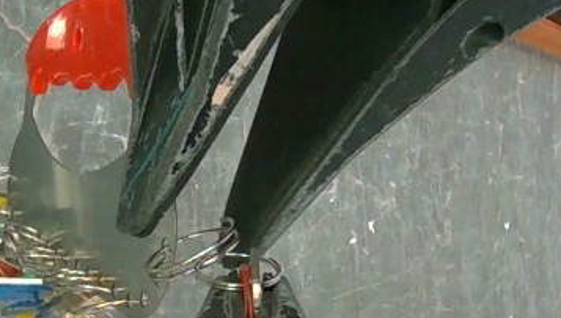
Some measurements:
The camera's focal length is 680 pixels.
Operator: Depth estimate for point x=401, y=74, please. (Unit: mm) Roughly is fine.
Robot: 144
Operator: Is point x=392, y=194 less than 280mm out from the lens? (yes/no)
Robot: No.
Operator: Range to point x=453, y=181 in mm? Roughly is fine.
Robot: 666
Operator: how far away is point x=517, y=295 from the camera in this shot
(Unit: mm) Roughly is fine.
Robot: 725
Operator: Is point x=219, y=120 located more distant from the camera compared to point x=519, y=41? (yes/no)
Robot: No.
Operator: Estimate depth: point x=451, y=150. (Unit: mm) Roughly is fine.
Robot: 667
